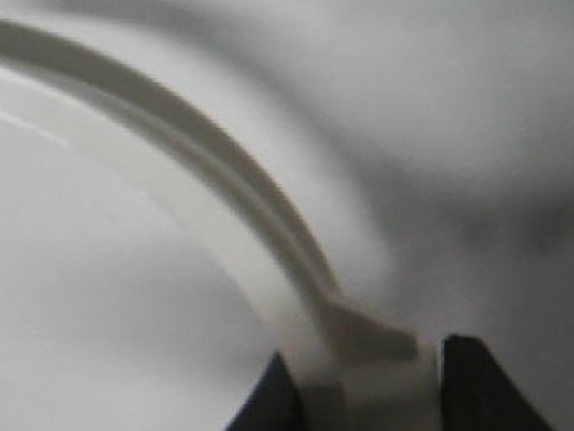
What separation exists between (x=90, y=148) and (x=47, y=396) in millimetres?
87

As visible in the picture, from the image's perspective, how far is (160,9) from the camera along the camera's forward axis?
13.1 cm

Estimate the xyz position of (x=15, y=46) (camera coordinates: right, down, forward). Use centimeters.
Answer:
(-3.0, -1.9, 9.6)

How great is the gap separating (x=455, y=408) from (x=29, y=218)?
0.289 ft

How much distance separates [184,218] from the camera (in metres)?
0.09

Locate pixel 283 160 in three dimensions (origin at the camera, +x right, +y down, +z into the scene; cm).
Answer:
(-0.1, -0.9, 13.7)

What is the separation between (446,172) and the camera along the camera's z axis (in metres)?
0.13

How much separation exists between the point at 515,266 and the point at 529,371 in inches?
0.79

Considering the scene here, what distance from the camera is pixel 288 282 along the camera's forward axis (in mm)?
93

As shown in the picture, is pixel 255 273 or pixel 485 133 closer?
pixel 255 273

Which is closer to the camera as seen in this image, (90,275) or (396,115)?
(396,115)

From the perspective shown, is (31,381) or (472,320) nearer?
(472,320)

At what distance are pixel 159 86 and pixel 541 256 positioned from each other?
0.07m

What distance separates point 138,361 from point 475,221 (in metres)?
0.07

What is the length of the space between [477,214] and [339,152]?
0.03 m

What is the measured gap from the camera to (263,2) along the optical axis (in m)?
0.13

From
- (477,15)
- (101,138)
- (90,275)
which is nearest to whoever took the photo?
(101,138)

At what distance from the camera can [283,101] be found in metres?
0.13

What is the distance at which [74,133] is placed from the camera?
0.09 meters

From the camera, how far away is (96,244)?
0.496 feet

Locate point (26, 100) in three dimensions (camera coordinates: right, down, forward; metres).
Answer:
(-0.028, -0.012, 0.092)

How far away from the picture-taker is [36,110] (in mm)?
92

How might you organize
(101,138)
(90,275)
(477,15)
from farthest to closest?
(90,275) > (477,15) > (101,138)
